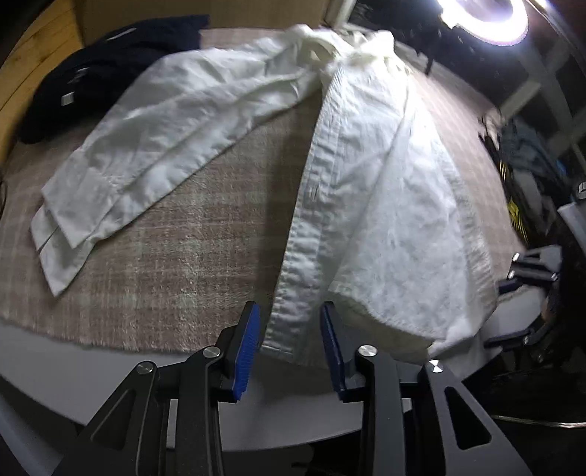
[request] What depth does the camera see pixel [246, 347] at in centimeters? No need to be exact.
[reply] 8
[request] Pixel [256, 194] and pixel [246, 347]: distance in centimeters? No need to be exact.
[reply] 12
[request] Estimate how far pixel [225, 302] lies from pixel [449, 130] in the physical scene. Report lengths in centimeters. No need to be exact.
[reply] 43
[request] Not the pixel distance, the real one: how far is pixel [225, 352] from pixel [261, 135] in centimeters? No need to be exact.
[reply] 18
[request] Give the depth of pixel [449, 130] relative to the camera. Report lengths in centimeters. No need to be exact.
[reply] 31
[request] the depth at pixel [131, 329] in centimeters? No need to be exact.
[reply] 12
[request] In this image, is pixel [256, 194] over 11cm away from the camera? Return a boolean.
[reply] True
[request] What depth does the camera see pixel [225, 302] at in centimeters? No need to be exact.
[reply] 14
